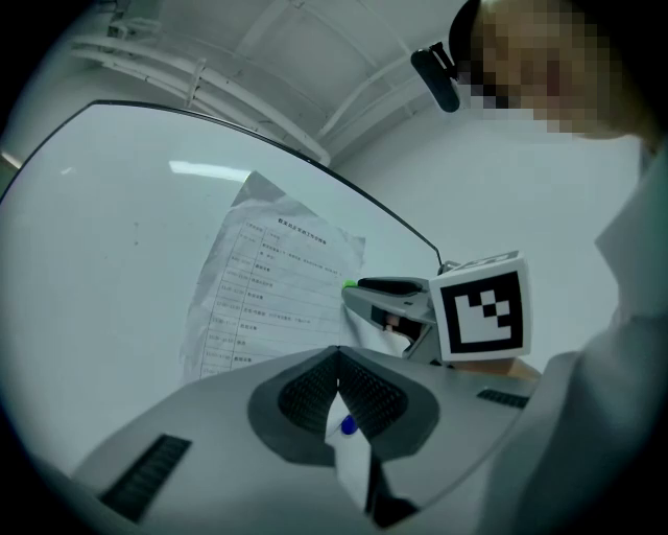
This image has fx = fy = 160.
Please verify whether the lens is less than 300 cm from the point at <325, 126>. yes
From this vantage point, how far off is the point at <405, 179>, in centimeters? 112.3
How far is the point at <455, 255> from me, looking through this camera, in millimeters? 728
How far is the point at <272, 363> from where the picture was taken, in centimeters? 7.6
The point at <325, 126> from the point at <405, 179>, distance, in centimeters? 89.0
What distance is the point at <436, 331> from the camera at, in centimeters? 10.7
